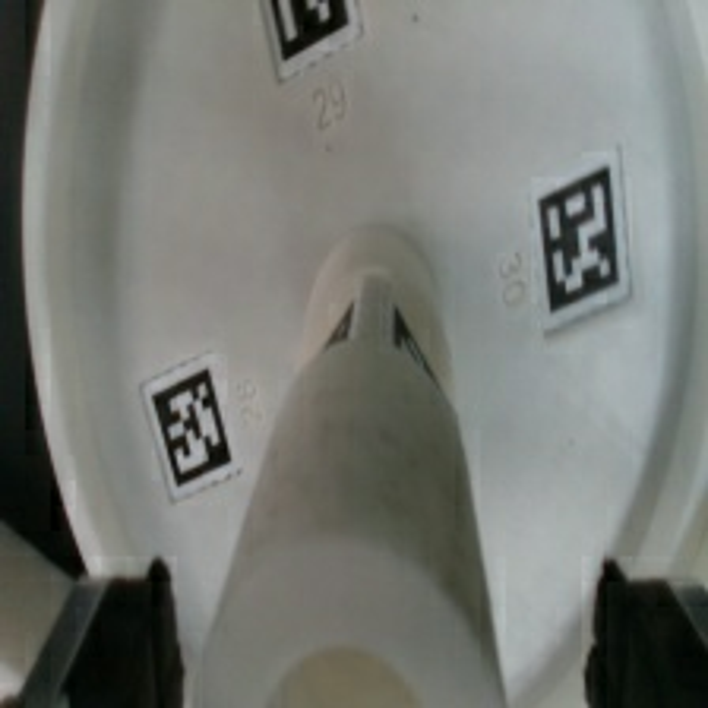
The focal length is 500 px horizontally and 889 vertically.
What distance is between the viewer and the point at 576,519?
165mm

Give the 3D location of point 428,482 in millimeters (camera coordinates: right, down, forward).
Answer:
(10, 11, 73)

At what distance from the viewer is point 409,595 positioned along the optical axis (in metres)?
0.063

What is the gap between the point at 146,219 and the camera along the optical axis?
0.154m

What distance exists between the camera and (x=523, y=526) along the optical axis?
16.7cm

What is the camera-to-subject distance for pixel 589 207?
14.5 centimetres

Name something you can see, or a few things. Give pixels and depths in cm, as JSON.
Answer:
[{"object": "disc", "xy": [191, 191], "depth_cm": 15.2}, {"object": "leg", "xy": [374, 475], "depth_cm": 6.9}]

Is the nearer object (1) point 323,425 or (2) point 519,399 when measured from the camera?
(1) point 323,425

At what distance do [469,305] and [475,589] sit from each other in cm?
9.0

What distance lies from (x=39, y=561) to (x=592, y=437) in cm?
19.6

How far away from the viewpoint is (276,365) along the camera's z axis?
16.1cm

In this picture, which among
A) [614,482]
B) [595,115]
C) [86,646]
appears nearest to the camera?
[86,646]

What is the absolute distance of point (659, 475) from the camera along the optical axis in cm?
15.8

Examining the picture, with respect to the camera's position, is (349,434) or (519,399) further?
(519,399)

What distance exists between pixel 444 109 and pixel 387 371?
2.73 inches

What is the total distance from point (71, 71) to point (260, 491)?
102 mm

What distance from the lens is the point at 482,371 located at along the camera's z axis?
0.517ft

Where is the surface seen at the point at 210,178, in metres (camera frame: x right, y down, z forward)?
(-0.045, -0.029, 0.151)
